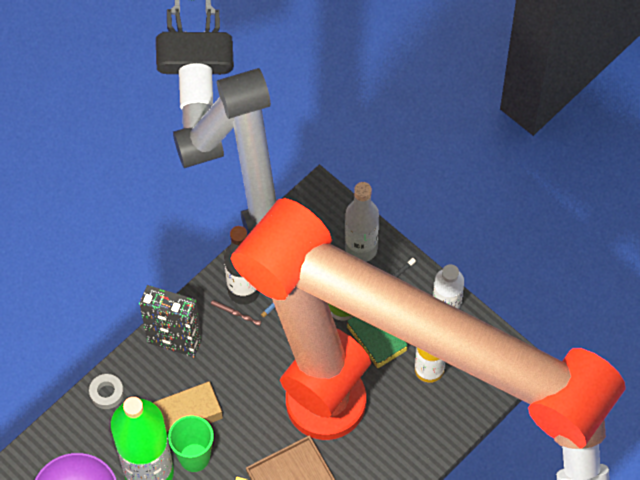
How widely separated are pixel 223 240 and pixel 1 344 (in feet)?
1.90

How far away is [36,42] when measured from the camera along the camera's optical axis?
193.54 inches

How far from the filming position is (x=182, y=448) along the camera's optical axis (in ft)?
11.36

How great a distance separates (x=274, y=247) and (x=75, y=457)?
664mm

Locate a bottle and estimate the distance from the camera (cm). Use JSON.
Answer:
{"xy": [142, 441], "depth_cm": 322.3}

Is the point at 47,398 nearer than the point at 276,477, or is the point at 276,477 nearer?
the point at 276,477

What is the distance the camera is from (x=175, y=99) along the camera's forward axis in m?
4.84

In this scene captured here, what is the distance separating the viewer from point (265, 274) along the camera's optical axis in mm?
3025

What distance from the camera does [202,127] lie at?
11.190 ft

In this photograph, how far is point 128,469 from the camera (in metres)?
3.34

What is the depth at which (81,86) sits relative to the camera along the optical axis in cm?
485.6

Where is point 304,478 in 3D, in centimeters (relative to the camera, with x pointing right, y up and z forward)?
(-2.7, -42.1, 344.6)

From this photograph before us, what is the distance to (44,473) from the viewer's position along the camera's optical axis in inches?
134.60

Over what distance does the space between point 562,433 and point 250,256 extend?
1.914 feet

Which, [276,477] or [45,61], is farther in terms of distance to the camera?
[45,61]

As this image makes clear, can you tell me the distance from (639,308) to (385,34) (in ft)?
3.15

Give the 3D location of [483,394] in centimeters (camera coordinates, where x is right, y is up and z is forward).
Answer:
(29.5, -27.9, 352.0)

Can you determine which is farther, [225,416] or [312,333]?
[225,416]
